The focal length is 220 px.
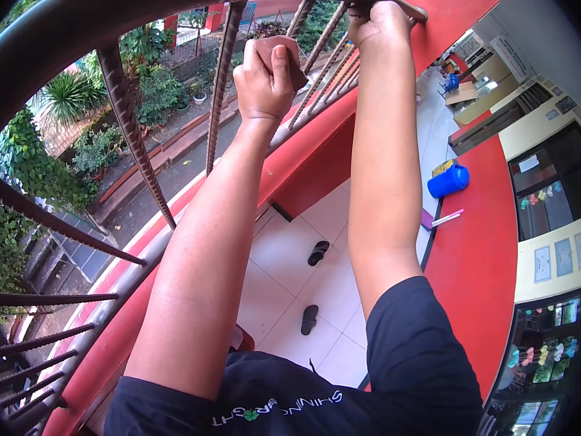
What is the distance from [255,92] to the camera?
0.251 metres

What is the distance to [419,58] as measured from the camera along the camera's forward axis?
659 mm

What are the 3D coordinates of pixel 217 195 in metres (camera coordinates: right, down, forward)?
(-0.073, -0.023, 0.215)

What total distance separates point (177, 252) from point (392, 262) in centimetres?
22.3

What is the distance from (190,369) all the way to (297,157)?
639 mm

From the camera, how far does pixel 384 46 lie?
0.160 metres

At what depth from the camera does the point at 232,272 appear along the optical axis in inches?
8.14

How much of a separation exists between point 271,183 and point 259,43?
1.411ft

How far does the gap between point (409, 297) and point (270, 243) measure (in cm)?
171.9

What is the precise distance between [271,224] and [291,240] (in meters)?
0.221

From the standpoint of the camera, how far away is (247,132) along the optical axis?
0.867 ft

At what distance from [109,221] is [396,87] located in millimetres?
6378

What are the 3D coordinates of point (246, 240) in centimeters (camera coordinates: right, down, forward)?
(-4.6, 2.4, 22.9)

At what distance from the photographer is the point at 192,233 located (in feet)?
0.624

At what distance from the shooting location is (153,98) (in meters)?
3.931

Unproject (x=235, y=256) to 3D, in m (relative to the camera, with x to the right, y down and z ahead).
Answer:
(-0.053, 0.037, 0.212)

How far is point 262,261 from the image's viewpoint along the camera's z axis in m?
1.834

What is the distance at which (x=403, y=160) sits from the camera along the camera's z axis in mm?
204
